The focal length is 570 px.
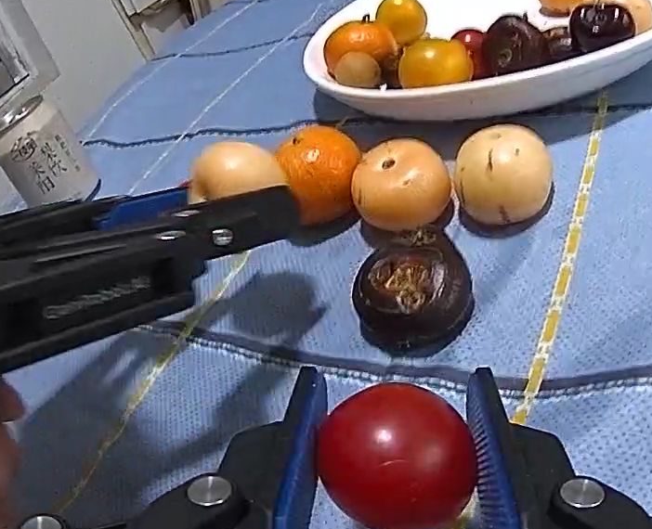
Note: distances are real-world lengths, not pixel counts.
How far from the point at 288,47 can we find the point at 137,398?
373mm

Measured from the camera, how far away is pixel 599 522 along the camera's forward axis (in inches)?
2.63

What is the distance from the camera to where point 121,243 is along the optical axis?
13.6 centimetres

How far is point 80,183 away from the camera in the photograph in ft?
1.38

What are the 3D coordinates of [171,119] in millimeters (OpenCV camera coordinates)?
(-139, -126, 482)

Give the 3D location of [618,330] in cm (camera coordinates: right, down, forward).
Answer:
(9.5, 2.3, 16.9)

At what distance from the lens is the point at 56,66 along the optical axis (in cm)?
134.6

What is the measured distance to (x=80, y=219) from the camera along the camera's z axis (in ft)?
0.67

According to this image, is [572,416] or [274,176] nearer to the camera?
[572,416]

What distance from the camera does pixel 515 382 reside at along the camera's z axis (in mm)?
175

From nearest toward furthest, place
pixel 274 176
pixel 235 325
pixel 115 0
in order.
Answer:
pixel 274 176
pixel 235 325
pixel 115 0

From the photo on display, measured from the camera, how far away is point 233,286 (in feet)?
0.89

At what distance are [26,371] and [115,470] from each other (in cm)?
11.8

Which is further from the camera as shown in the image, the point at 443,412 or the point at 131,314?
the point at 131,314

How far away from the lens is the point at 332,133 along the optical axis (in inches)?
10.29

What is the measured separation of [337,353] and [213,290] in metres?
0.09

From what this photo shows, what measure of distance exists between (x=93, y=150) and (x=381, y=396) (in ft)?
1.58

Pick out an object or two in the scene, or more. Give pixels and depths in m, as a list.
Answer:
- red tomato (397,460): 0.099 m
